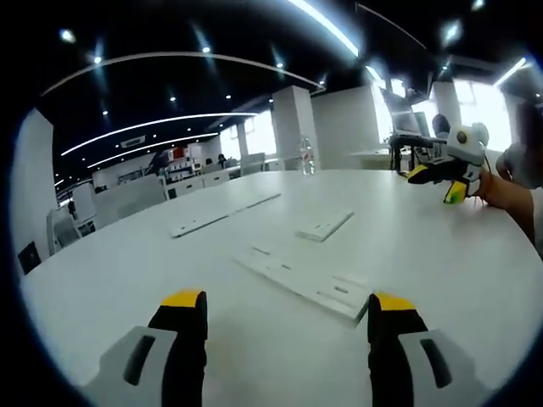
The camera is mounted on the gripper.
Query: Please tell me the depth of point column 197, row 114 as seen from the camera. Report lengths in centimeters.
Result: 423.5
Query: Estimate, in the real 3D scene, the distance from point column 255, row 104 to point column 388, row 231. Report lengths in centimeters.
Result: 565.0
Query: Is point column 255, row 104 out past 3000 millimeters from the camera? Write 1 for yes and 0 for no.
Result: 1
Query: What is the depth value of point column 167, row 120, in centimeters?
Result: 368.3
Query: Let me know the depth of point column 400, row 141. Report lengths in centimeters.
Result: 66.6
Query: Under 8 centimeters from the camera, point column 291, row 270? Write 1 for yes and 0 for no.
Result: 0
